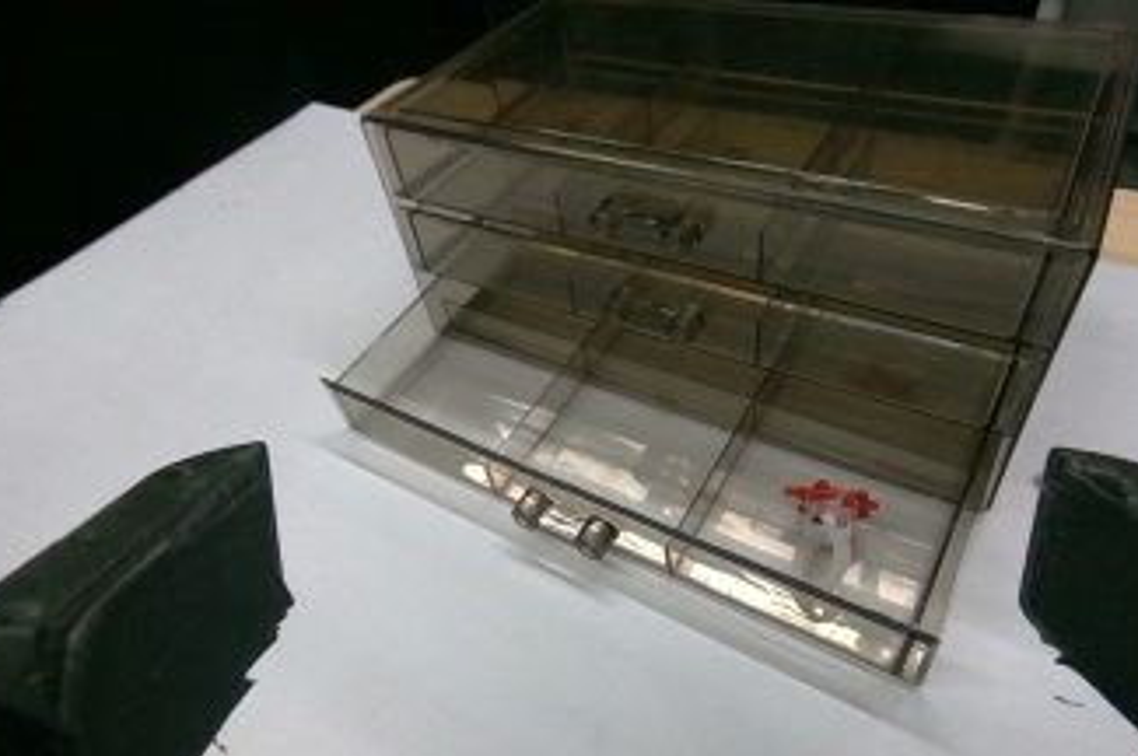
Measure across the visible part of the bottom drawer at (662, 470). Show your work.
Real span: about 22.6 cm
Endpoints: (344, 375), (951, 557)
Apparent span = sqrt((951 - 344)^2 + (557 - 375)^2) = 634 px
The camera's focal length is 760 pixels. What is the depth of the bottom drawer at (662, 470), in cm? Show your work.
Distance from the camera = focal length * real span / apparent span = 760 * 22.6 / 634 = 27.1 cm
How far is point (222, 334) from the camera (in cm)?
37.2
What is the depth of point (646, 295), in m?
0.26
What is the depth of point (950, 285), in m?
0.20
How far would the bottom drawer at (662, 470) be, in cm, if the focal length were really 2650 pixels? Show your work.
Distance from the camera = focal length * real span / apparent span = 2650 * 22.6 / 634 = 94.5 cm
